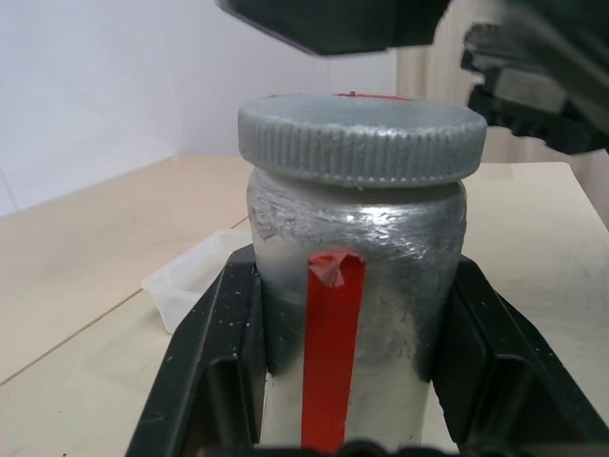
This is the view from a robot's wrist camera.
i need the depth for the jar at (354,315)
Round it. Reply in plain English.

Maybe 0.06 metres.

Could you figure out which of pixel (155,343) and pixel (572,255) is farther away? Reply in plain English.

Pixel (572,255) is more distant.

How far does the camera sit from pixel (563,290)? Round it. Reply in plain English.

Roughly 0.28 metres from the viewpoint.

